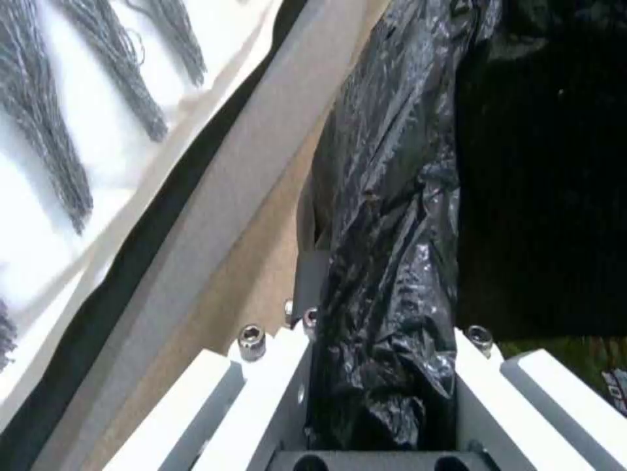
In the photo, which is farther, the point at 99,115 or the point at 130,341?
the point at 130,341

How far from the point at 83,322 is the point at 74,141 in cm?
15.4

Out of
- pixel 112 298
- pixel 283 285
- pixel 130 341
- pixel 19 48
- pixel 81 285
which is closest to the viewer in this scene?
pixel 19 48

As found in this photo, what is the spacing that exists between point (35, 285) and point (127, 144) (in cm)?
8.4

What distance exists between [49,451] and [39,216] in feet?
1.140

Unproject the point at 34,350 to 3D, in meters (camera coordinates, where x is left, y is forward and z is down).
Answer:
(0.172, 0.193, 0.052)

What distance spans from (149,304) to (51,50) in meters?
0.335

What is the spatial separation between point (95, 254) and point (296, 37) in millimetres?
428

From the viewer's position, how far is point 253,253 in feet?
1.915

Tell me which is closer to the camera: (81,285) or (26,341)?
(26,341)

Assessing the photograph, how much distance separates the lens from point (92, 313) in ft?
0.959

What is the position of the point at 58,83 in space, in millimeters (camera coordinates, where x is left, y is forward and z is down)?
(143, 175, -64)

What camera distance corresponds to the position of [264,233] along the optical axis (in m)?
0.602

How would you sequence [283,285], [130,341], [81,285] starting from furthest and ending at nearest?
[283,285] → [130,341] → [81,285]

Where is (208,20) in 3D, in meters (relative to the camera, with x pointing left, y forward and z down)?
(0.085, 0.251, -0.129)

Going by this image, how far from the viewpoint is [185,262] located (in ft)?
1.607

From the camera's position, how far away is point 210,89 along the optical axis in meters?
0.274

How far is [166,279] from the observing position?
46.7 cm

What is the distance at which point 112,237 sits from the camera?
0.230 metres

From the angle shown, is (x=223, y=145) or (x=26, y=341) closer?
(x=26, y=341)

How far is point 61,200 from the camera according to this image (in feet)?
0.626

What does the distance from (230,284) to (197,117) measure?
0.326 meters

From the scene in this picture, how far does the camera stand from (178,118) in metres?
0.248
